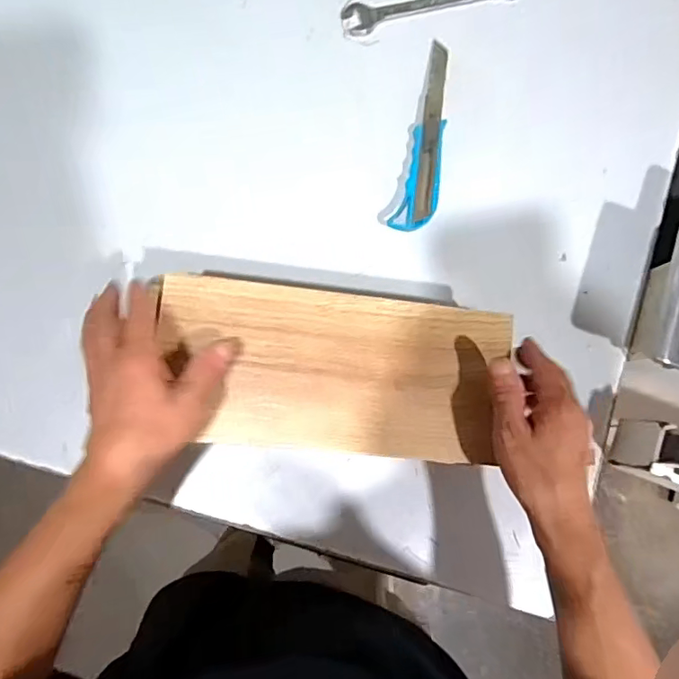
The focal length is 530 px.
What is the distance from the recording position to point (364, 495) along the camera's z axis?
0.52 metres

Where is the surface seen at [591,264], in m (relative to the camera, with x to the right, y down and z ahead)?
(0.267, -0.079, 0.571)

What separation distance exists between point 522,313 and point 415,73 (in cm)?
28.4

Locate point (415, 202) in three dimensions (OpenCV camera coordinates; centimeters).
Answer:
(7.7, -13.9, 54.7)

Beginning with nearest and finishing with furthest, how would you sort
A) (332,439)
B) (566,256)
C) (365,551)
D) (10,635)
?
(10,635)
(332,439)
(365,551)
(566,256)

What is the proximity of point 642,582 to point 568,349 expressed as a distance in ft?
4.50

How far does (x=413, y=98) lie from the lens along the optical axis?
58.4cm

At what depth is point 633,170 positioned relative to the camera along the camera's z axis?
591 mm

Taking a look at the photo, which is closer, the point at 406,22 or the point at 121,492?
the point at 121,492

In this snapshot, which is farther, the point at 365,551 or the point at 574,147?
the point at 574,147

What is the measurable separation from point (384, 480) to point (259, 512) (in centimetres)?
12.9

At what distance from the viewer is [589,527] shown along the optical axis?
0.37 meters

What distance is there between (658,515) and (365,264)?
4.756 feet

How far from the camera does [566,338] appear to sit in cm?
55.2

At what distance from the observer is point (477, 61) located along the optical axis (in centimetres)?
59.9

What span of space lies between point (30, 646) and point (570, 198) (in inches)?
24.69

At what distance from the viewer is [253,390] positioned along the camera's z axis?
44.2 cm

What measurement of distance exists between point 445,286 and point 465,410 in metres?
0.15

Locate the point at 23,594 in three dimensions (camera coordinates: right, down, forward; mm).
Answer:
(-199, 161, 320)

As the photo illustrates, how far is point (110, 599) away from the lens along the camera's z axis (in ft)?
3.65

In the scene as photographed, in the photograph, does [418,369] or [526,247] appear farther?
[526,247]

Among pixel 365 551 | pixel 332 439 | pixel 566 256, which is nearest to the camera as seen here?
pixel 332 439

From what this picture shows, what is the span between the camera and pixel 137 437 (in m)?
0.36
